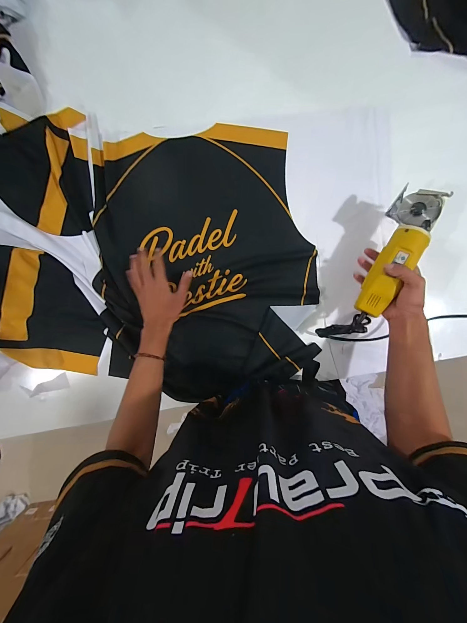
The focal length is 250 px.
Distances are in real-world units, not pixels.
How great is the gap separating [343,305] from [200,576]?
51.8 cm

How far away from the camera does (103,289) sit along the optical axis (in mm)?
557

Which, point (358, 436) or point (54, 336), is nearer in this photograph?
point (358, 436)

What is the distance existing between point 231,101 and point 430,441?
76.6cm

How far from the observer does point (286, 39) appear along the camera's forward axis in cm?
54.7

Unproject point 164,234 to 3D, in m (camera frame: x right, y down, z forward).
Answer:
(-0.156, -0.176, 0.563)

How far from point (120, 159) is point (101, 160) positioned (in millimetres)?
43

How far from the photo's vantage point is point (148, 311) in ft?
1.636

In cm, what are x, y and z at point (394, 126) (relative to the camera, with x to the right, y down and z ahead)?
(34.3, -39.3, 52.4)

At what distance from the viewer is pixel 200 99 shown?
0.570 m

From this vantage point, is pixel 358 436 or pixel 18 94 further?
pixel 18 94

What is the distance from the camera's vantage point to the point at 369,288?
1.511ft

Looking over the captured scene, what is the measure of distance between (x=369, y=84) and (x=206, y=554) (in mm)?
897

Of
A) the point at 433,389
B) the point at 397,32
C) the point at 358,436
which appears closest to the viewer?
the point at 358,436

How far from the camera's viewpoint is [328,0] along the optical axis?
1.724 ft

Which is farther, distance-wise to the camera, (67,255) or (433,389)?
(67,255)

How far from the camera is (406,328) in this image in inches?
17.22

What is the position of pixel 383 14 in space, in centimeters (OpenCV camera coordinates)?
(30.9, -61.2, 50.9)

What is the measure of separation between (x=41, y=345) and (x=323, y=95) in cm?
85.7

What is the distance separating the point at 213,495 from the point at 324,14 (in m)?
0.895

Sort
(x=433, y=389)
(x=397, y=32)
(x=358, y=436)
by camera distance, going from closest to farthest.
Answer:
(x=358, y=436) → (x=433, y=389) → (x=397, y=32)

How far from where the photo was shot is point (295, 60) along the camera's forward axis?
0.550m

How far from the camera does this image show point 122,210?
556 mm
